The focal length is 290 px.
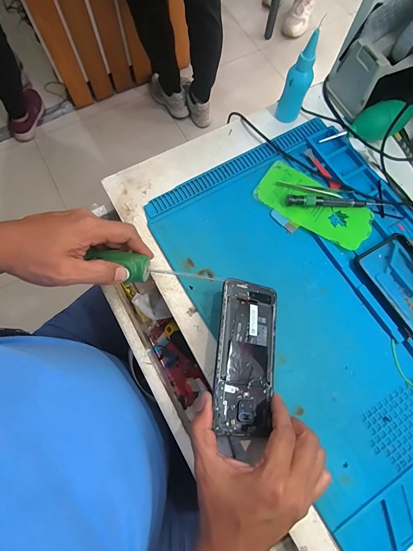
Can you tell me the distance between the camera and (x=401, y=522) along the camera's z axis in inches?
12.21

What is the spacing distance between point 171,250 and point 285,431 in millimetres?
241

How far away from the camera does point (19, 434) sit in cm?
22.8

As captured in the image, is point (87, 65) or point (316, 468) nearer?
point (316, 468)

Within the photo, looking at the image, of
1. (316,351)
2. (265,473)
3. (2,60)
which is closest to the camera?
(265,473)

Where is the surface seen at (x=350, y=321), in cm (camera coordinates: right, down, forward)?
(17.9, 5.7, 36.8)

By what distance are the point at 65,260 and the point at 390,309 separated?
37.6 centimetres

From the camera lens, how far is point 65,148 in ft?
4.599

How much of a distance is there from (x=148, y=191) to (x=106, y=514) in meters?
0.360

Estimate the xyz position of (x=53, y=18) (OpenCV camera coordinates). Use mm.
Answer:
(-575, -966, 1083)

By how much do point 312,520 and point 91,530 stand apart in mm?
221

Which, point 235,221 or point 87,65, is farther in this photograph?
point 87,65

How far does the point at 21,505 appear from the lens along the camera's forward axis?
7.79 inches

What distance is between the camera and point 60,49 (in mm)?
1183

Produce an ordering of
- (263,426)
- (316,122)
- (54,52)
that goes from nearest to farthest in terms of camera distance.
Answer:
1. (263,426)
2. (316,122)
3. (54,52)

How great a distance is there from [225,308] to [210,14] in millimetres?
1192

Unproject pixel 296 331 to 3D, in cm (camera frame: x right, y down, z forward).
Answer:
(11.2, 6.9, 36.6)

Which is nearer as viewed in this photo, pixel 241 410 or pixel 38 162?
pixel 241 410

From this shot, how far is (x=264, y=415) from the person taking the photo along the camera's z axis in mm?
325

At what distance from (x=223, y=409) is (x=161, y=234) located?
0.736 ft

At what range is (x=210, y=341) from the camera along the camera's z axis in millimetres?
361

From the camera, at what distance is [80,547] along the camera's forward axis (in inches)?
8.52

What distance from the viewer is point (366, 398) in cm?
34.5
